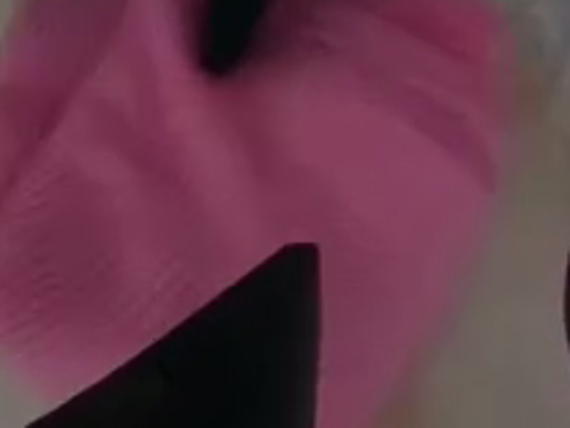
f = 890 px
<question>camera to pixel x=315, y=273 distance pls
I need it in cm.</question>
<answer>10.2cm</answer>
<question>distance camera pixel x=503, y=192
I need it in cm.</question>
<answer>17.0cm</answer>
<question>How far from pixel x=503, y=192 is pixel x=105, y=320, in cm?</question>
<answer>8.2cm</answer>
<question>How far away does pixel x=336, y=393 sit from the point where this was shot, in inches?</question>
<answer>5.6in</answer>
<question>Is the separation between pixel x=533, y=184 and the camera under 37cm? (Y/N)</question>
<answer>Y</answer>
